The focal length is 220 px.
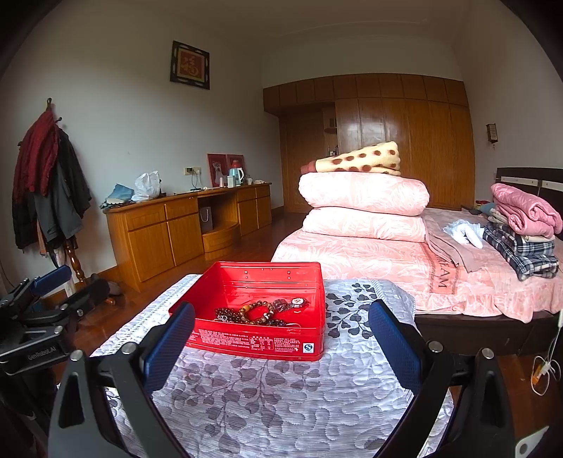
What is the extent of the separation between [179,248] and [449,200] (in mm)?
3624

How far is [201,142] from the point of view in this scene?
7.831 ft

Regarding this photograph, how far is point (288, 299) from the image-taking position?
45.8 centimetres

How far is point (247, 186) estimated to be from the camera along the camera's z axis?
8.346 ft

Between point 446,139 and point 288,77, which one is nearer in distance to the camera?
point 446,139

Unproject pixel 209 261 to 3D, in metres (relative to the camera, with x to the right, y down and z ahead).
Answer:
(-0.698, 0.209, 2.001)

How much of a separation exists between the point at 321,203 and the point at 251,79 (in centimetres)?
339.2

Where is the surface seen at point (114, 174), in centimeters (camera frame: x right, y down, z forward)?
(-150.9, -59.7, 146.2)

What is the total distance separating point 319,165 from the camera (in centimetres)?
105.8

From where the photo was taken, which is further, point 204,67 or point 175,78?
point 204,67

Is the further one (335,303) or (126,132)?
(126,132)

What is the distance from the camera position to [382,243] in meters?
0.91

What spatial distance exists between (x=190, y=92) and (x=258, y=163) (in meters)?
1.74

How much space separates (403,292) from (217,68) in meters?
3.43

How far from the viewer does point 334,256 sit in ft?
2.81

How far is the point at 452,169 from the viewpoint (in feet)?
7.87

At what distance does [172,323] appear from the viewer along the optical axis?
0.09 metres

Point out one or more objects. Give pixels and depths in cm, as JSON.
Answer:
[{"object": "red tin", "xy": [253, 344], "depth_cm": 28.2}, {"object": "pink bedspread", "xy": [442, 273], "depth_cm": 65.4}]
